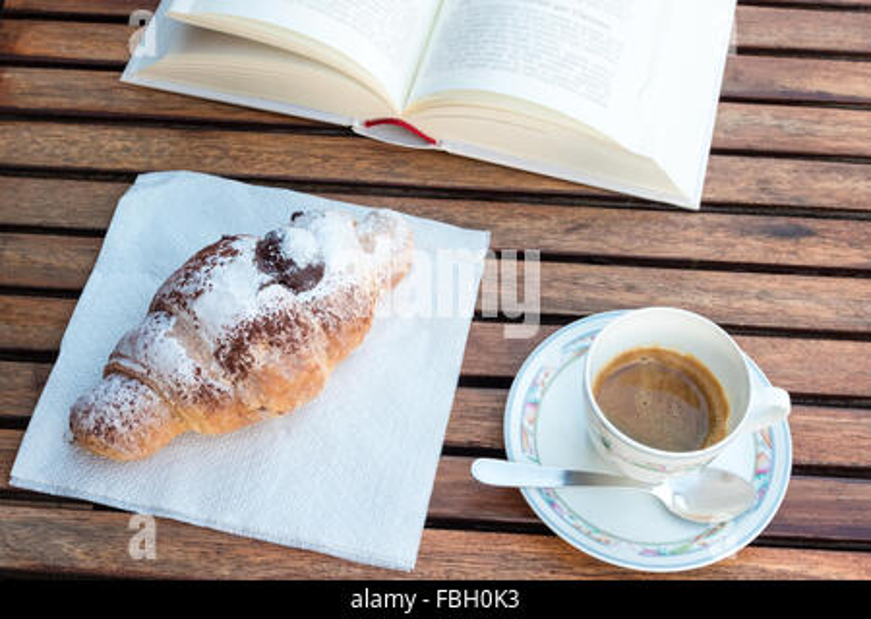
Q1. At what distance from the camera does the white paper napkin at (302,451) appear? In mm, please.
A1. The depth is 588mm.

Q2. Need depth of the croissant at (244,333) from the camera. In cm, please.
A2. Around 56.5cm.

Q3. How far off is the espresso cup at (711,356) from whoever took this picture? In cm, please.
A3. Estimated at 56.5cm.

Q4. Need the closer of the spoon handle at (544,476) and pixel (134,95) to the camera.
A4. The spoon handle at (544,476) is closest.

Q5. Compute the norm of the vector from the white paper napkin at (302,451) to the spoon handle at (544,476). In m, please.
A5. Somewhere around 0.105m.

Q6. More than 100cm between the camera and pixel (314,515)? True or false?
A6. false

